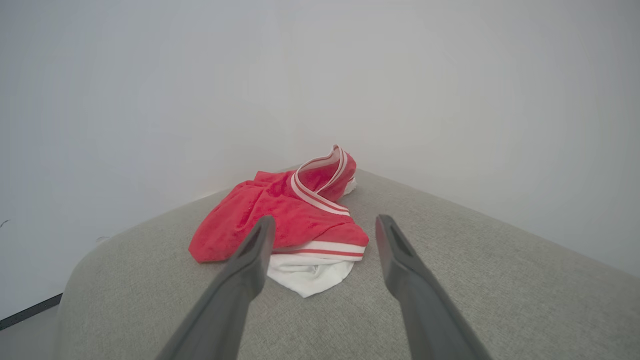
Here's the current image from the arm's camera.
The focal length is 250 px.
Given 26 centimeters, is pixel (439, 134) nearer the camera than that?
No
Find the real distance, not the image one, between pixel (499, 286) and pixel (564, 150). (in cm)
The distance is about 27.6 centimeters.
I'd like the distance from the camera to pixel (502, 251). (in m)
0.263 meters, roughly.
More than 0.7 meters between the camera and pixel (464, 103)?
No
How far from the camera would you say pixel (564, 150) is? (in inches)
It's about 13.9 inches away.
